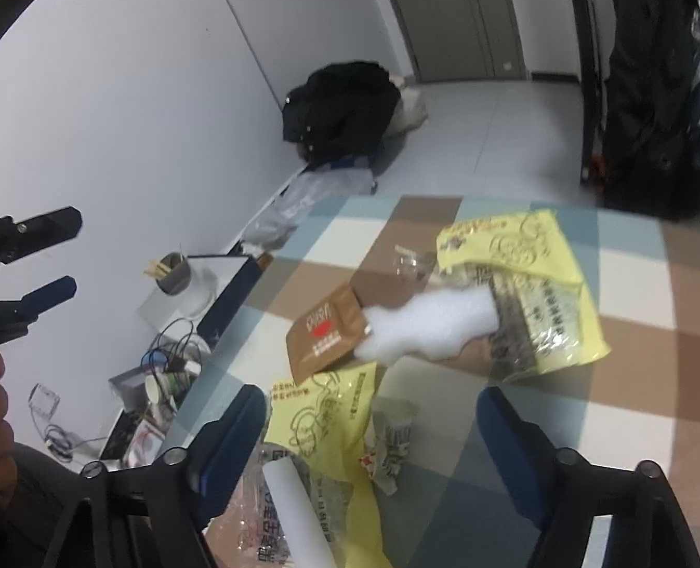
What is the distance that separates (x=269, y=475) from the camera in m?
0.159

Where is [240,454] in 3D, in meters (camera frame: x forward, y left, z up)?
(0.081, 0.033, -0.049)

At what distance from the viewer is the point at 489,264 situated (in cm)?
19.7

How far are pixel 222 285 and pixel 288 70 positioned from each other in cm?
97.0

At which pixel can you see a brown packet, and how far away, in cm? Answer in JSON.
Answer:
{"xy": [326, 335], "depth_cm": 20.6}

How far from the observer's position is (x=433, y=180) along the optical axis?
1.072m

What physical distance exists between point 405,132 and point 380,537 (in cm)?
160.0

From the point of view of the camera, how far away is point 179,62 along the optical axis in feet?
2.472

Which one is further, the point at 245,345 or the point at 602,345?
the point at 245,345

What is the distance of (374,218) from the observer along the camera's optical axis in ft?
0.990

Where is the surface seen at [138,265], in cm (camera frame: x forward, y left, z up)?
(81.1, 63.7, 6.4)

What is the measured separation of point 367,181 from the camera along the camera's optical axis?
1.081m

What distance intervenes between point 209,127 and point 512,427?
115.9 cm

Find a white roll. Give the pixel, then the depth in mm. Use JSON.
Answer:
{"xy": [307, 530], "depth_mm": 130}

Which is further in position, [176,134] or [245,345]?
[176,134]

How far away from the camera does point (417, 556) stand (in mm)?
115

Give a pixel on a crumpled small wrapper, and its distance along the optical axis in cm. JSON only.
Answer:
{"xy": [391, 442], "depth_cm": 14.9}

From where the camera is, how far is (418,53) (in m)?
1.875

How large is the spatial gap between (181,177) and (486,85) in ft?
6.279

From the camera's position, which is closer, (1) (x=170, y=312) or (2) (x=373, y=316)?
(2) (x=373, y=316)
